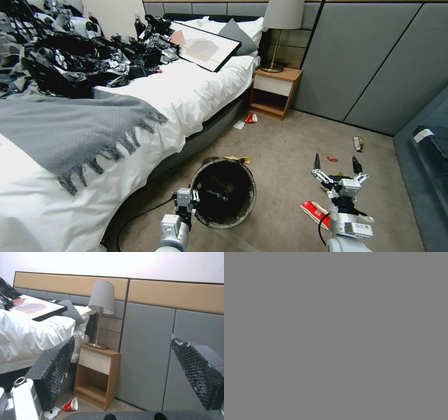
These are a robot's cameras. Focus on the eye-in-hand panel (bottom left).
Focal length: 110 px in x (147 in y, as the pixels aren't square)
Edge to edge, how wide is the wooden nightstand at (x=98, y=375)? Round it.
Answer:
48 cm.
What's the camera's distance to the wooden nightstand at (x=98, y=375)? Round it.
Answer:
147 cm.
